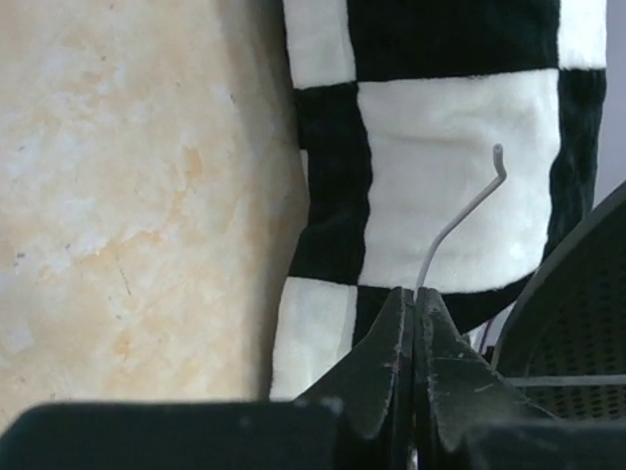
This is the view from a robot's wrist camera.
Estimate the distance from the camera to the surface at (216, 70). I need it in cm. Answer: 38.6 cm
Is the gap between the camera and the surface at (178, 147) smaller than 50 cm? Answer yes or no. Answer: yes
the surface at (153, 291) vs the surface at (22, 260), which is further away Answer: the surface at (153, 291)
I need to know: is the surface at (142, 371) over 17 cm from the camera? Answer yes or no. Answer: yes
Checking: how far is the surface at (555, 232) from my camera right now? I need it in cm. Answer: 42.0 cm
If I'm looking through this camera, how far away is the surface at (486, 107)? I need it in cm. Answer: 35.7 cm
Judging from the image, how far is the surface at (178, 147) from the surface at (216, 70)? I need it in cm. Answer: 6.2 cm
